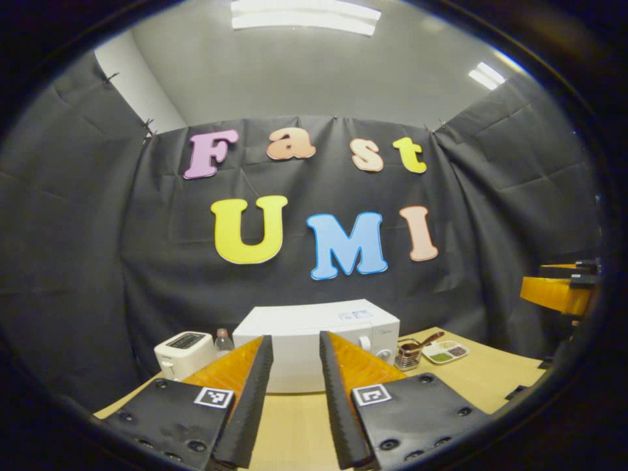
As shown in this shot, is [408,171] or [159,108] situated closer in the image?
[408,171]

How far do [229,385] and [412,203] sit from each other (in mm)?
1191

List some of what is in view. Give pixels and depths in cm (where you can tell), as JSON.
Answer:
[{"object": "table", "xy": [482, 379]}, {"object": "toaster", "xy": [185, 352], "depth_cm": 43.2}]

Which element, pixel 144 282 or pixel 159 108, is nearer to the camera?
pixel 144 282

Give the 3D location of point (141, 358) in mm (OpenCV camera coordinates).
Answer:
(-862, 726, 607)

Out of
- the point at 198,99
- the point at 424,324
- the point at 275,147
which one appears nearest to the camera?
the point at 424,324

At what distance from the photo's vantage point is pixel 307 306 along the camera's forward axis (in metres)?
0.70

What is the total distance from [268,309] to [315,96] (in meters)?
2.70

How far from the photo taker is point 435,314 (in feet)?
2.90

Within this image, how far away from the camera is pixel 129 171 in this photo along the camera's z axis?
2.517 feet

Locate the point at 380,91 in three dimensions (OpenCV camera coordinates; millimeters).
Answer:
(911, -2072, 1958)

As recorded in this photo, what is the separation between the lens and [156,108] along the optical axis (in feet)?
4.76

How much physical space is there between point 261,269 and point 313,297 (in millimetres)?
260

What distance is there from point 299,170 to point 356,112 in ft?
6.95

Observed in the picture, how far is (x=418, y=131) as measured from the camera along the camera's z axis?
49.71 inches

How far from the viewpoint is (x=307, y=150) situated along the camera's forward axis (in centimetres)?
107.1

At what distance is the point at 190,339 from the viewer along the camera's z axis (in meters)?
0.53

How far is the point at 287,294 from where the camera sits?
2.792 ft
